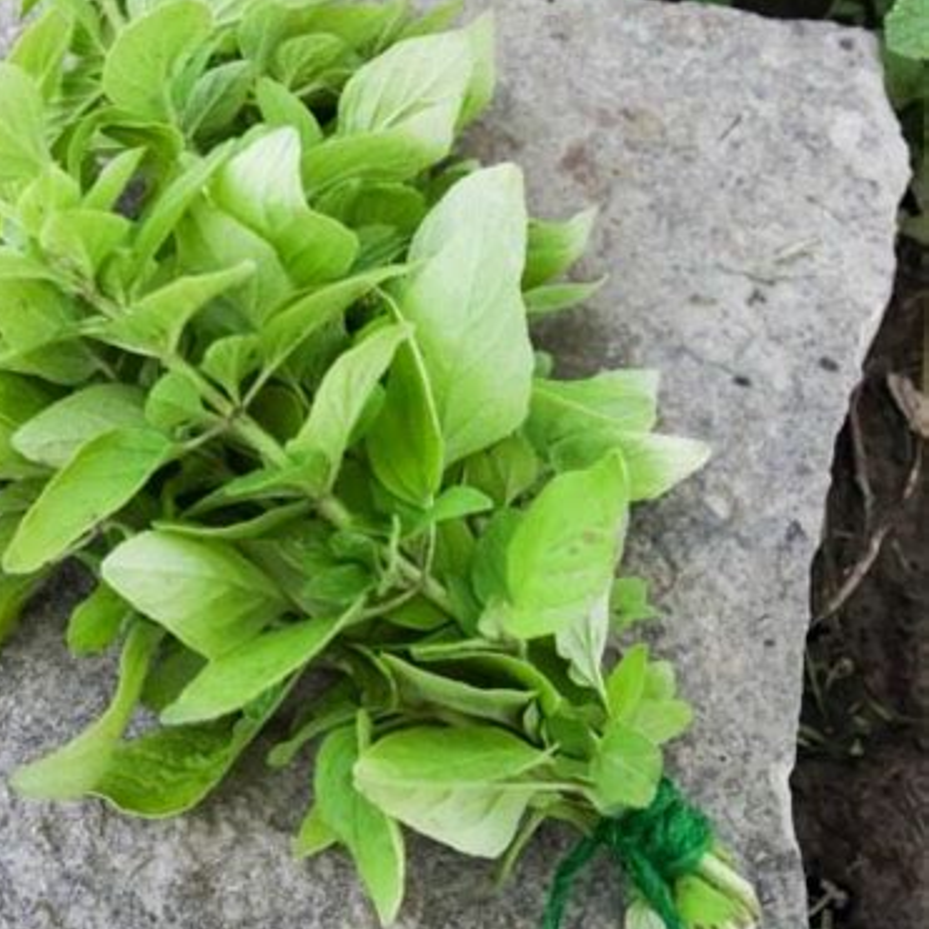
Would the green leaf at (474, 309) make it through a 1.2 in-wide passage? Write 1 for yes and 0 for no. 1
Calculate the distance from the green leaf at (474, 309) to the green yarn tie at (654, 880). around 3 in
